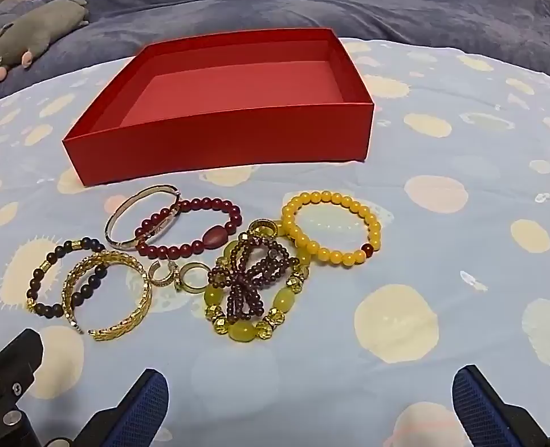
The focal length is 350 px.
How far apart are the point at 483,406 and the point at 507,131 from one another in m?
0.34

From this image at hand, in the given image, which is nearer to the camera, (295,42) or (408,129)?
(408,129)

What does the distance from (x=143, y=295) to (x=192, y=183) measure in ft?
0.34

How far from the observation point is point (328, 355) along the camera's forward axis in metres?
0.16

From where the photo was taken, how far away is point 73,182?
0.941ft

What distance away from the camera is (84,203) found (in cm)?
26.2

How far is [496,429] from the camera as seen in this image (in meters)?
0.07

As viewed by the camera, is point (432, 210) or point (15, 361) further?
point (432, 210)

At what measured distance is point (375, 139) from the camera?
0.29m

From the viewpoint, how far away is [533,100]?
1.263 ft

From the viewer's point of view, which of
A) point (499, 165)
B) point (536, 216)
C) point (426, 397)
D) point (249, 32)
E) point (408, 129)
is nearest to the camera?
point (426, 397)

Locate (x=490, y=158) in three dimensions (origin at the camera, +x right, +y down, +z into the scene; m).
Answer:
(0.192, -0.066, 0.275)

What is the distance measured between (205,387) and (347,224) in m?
0.13

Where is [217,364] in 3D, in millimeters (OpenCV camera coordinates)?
(-30, 69, 165)

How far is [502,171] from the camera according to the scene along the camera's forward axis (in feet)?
0.86

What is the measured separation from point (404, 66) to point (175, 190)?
1.179 feet

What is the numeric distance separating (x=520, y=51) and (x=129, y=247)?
1202 mm

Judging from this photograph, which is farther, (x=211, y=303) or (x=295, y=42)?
(x=295, y=42)

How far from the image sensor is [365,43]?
0.50 m

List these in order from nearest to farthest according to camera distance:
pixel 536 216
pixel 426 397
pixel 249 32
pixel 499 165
pixel 426 397 < pixel 536 216 < pixel 499 165 < pixel 249 32

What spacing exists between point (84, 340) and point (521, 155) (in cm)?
39.0

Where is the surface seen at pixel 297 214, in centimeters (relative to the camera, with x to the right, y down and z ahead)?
(1.5, -0.6, 23.3)

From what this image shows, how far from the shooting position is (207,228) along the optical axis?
9.10 inches
